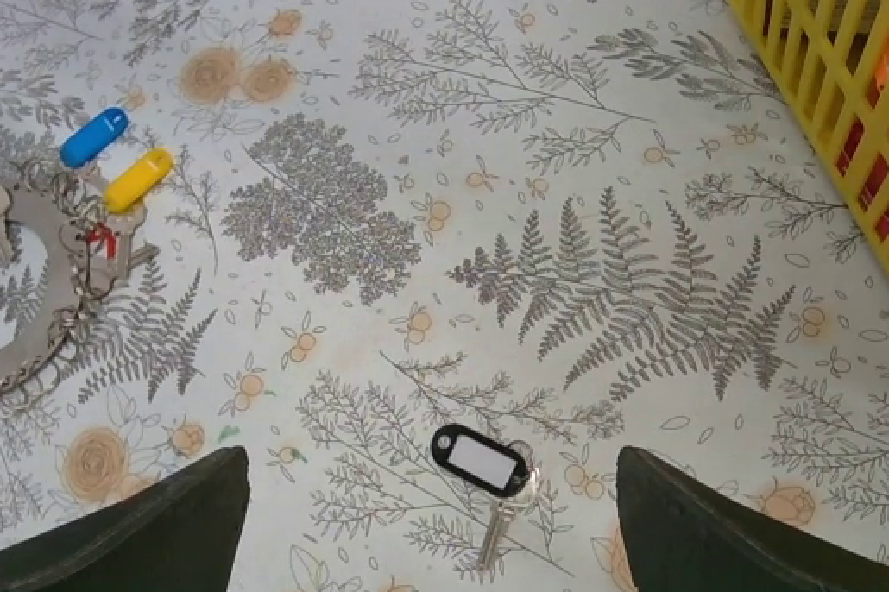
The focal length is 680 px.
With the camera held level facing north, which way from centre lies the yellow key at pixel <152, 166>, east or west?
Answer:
west
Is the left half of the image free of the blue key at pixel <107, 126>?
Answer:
no
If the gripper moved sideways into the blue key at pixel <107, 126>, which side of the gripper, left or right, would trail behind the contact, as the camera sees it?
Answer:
right
